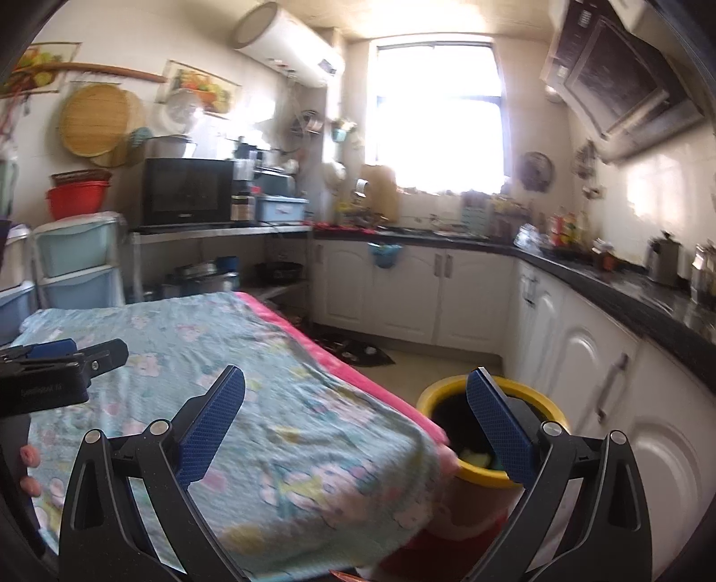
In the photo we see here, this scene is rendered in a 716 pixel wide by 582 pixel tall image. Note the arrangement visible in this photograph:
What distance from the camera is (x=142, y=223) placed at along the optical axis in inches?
29.04

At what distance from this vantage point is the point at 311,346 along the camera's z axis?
20.51 inches

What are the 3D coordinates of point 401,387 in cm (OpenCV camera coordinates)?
(23.9, 48.4, 135.9)

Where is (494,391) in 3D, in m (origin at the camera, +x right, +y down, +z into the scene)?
(0.052, 0.036, 0.089)

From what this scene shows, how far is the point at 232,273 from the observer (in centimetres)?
119.6

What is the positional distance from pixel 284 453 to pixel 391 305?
1454 millimetres

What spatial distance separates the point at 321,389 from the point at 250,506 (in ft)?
0.712

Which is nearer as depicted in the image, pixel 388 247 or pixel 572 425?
pixel 572 425

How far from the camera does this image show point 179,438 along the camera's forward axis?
0.062 metres

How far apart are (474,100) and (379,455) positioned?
249.1 centimetres

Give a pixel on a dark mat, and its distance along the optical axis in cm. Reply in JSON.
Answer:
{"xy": [353, 347], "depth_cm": 173.7}

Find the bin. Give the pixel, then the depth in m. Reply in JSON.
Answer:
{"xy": [459, 424], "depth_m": 0.482}

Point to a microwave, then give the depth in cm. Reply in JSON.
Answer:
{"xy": [188, 192], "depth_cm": 84.3}

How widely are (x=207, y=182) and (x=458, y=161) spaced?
5.935 feet

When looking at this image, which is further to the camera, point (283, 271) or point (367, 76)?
point (367, 76)

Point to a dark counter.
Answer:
[627, 305]

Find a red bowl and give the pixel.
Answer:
(75, 199)

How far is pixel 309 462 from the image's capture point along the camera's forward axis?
0.243m

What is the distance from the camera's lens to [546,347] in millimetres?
693

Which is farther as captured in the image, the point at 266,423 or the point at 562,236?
the point at 562,236

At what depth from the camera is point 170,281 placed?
1.104 m

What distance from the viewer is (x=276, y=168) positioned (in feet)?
5.246
